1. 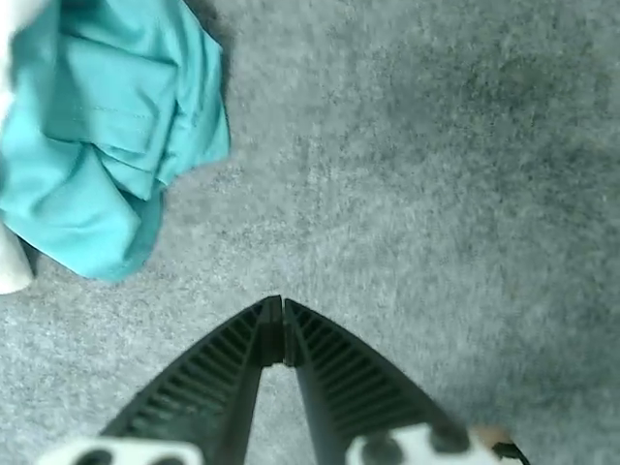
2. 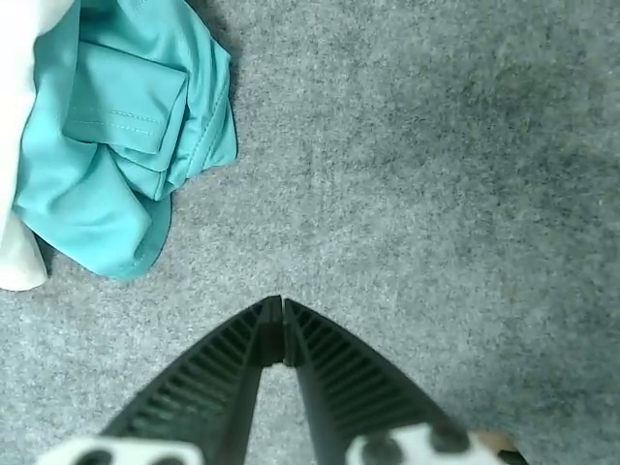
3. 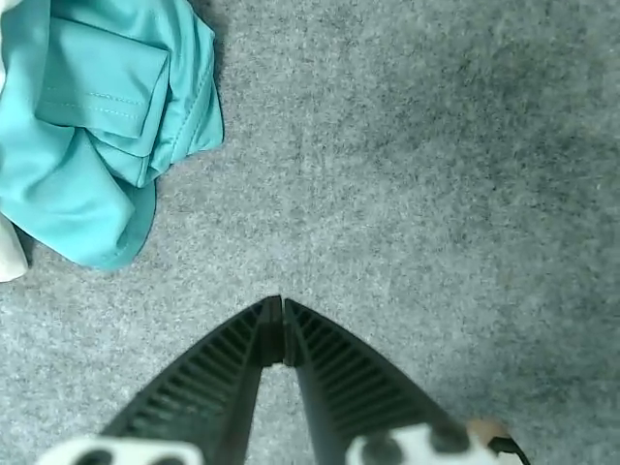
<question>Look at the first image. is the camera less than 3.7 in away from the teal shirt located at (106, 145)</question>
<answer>nope</answer>
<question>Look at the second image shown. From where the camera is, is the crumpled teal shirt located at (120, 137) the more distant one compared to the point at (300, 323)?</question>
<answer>yep</answer>
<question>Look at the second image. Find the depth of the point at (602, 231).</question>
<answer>8.9 in</answer>
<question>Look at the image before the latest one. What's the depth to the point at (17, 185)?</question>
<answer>8.4 in</answer>
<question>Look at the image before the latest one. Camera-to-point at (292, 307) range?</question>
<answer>5.1 in</answer>
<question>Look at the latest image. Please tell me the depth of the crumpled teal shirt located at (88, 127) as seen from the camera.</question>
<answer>8.1 in</answer>
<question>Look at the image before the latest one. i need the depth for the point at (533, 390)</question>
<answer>9.5 in</answer>
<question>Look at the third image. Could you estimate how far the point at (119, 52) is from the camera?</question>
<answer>7.7 in</answer>
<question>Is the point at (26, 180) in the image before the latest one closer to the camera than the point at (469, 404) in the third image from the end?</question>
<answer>yep</answer>
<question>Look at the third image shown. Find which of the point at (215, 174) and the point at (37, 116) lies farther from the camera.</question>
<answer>the point at (215, 174)</answer>
